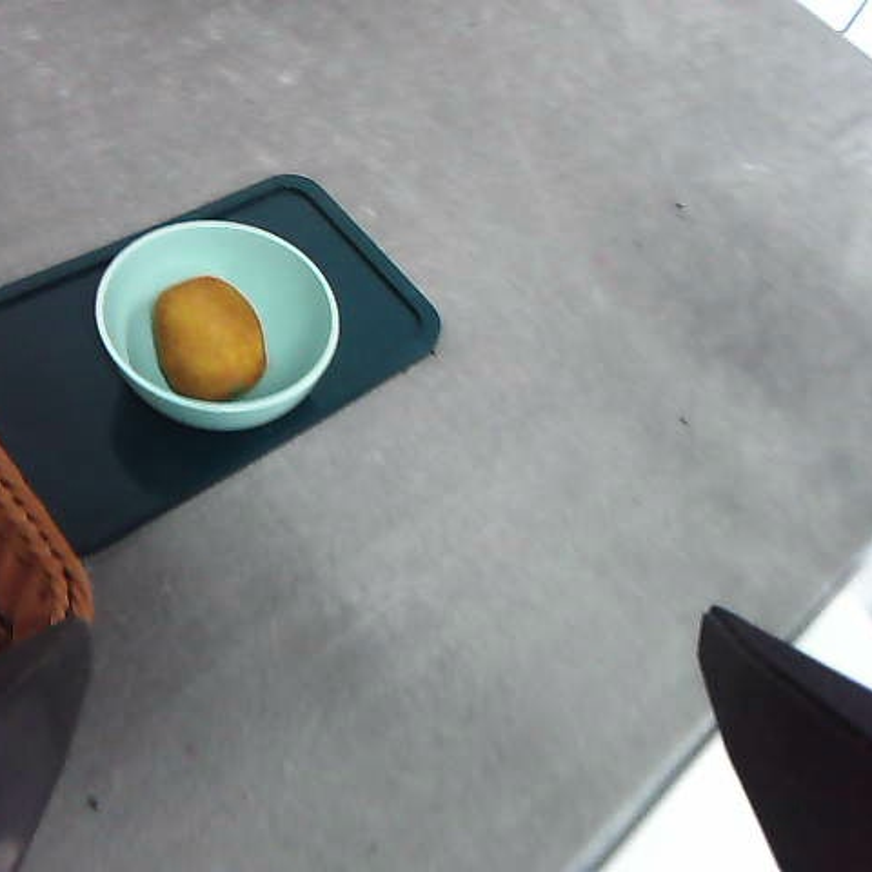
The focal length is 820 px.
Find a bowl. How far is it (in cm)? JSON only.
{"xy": [282, 282], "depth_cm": 46.7}
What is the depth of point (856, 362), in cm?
58.5
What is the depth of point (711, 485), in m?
0.51
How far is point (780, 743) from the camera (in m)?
0.10
